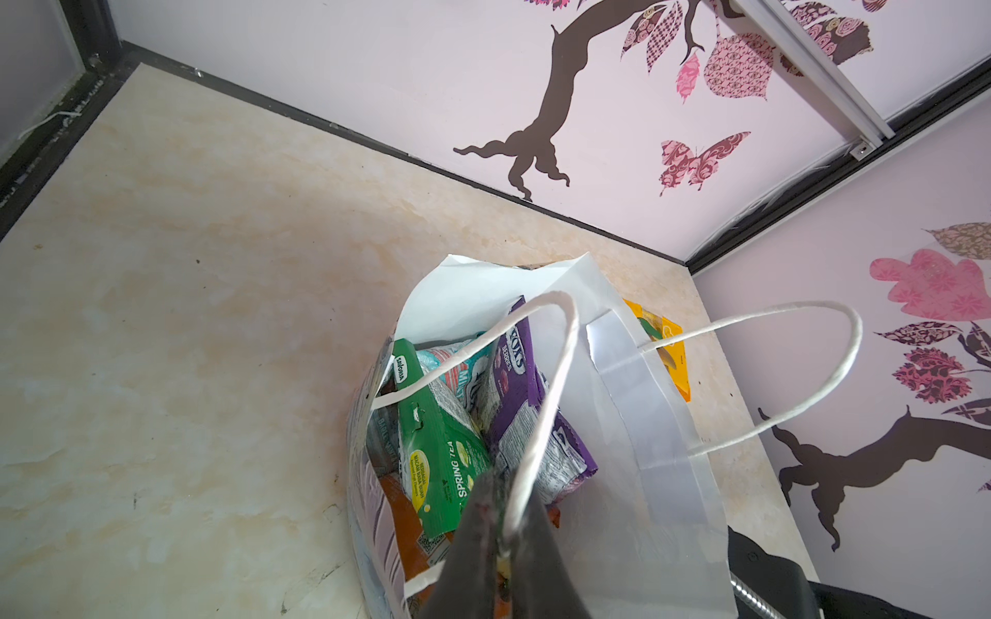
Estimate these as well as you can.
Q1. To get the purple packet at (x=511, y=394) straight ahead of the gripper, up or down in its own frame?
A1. down

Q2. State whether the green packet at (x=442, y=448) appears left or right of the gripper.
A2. left

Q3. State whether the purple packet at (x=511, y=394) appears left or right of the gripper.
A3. right

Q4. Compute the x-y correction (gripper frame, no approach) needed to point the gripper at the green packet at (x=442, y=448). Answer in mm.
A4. 34 mm left / 83 mm down

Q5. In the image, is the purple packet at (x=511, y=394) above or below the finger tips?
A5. above

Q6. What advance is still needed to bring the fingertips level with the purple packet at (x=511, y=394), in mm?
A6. 162 mm

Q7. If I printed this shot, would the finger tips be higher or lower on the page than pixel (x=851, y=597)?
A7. higher

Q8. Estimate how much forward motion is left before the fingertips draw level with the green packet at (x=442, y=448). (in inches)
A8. 3.4 in

